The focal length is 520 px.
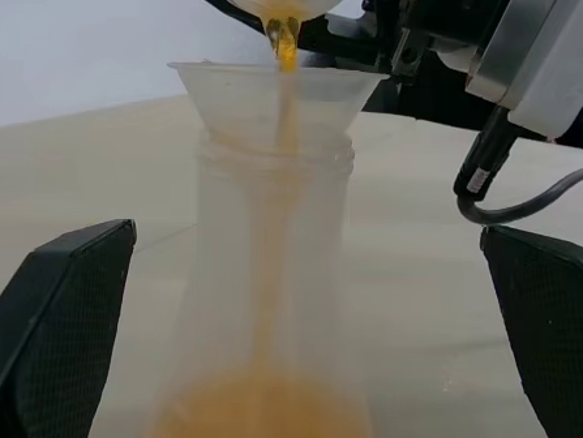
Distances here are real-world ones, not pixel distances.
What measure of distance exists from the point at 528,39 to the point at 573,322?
0.092 m

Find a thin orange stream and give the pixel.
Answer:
(283, 37)

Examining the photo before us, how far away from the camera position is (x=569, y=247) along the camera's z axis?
82mm

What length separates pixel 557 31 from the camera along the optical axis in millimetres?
132

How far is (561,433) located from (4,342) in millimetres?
75

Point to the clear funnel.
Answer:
(278, 90)

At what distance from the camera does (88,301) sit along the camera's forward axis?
7.5 centimetres

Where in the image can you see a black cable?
(518,210)

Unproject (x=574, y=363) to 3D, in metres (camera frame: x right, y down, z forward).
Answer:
(0.040, 0.020, 0.073)

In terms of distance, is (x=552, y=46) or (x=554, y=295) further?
(x=552, y=46)

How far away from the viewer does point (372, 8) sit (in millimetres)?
196

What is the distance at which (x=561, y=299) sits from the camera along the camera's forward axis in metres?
0.077

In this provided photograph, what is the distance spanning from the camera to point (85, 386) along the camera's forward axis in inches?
2.94

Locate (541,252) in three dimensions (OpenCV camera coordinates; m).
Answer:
(0.039, 0.005, 0.081)

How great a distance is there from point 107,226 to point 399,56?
122mm

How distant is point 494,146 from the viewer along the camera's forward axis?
168mm

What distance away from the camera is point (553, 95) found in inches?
5.37

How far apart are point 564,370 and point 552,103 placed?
0.286 feet

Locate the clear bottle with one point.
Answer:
(275, 284)
